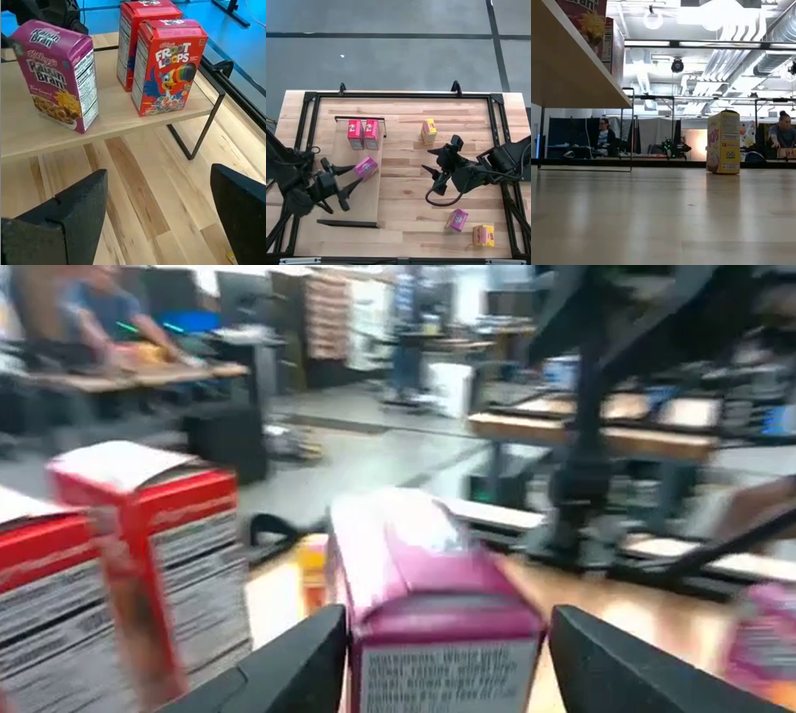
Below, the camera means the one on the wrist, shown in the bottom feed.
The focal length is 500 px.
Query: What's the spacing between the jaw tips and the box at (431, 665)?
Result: From the fingertips, the distance to the box at (431, 665) comes to 17mm.
